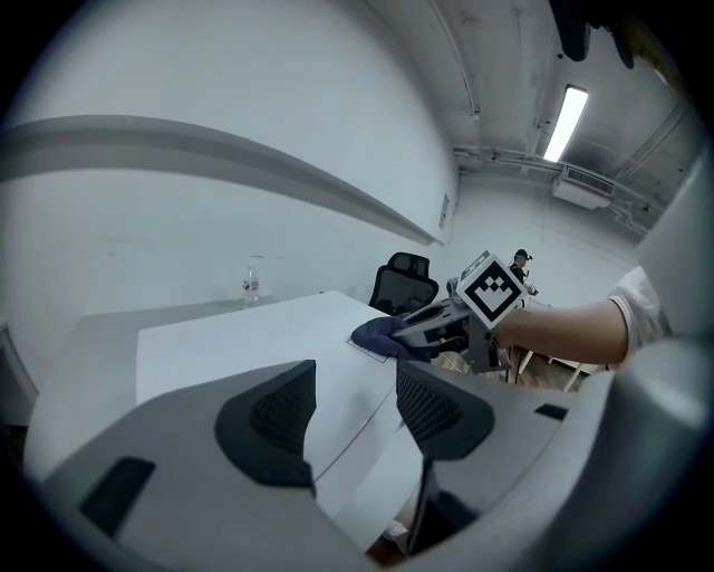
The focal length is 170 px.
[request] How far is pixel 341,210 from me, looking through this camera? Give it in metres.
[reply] ~1.119 metres
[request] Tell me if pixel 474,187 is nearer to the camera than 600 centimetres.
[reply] yes
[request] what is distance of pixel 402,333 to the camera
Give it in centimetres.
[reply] ~23.8 centimetres
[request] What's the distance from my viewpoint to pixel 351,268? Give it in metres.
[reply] ~1.394 metres
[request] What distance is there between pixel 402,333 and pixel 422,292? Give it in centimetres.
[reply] ~104.5 centimetres
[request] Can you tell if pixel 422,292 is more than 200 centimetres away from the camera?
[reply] no
